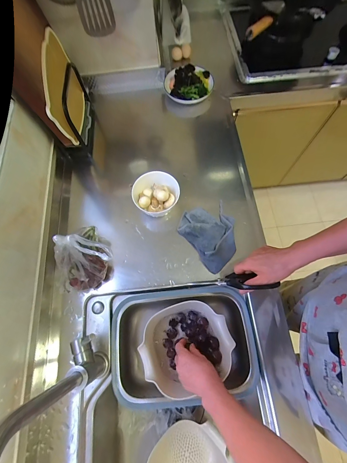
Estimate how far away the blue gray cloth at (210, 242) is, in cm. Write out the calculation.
Endpoints: (186, 211), (227, 263)
Real size ≈ 17.8 cm
Size in the image = sqrt((227 - 186)^2 + (263 - 211)^2) = 66 px
Focal length ≈ 220 px
Distance from the camera = focal length * real size / size in the image = 220 * 17.8 / 66 = 59.3 cm
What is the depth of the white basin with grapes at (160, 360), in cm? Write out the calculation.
Endpoints: (186, 300), (186, 399)
Real size ≈ 25.0 cm
Size in the image = 399 - 300 = 99 px
Distance from the camera = focal length * real size / size in the image = 220 * 25.0 / 99 = 55.6 cm
